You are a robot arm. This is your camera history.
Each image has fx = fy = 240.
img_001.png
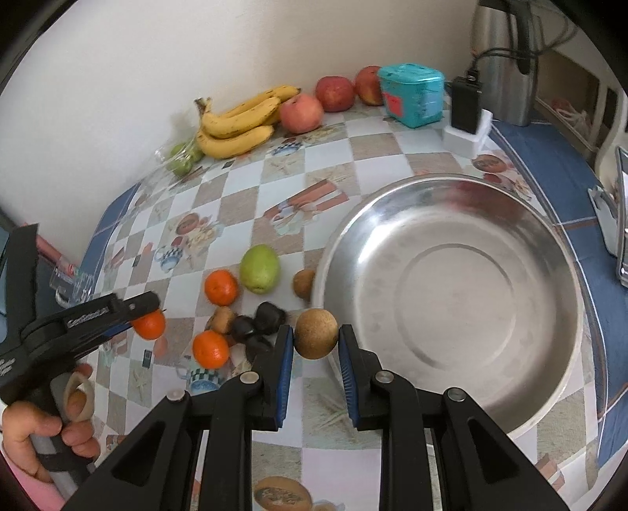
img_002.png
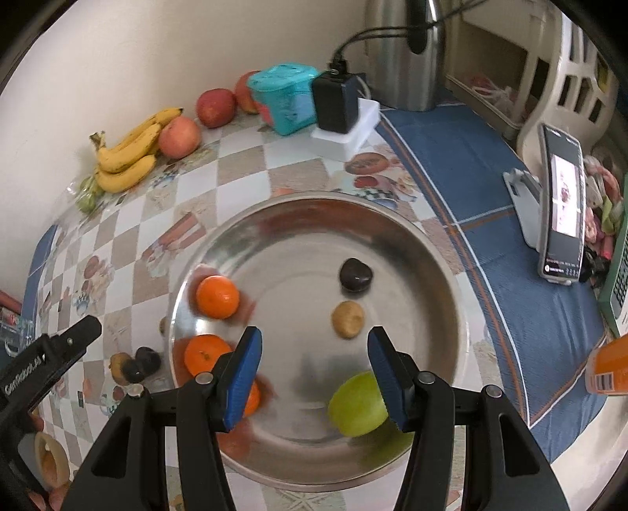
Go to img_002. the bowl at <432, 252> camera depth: 0.165 m.
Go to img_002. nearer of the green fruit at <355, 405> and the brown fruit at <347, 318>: The green fruit.
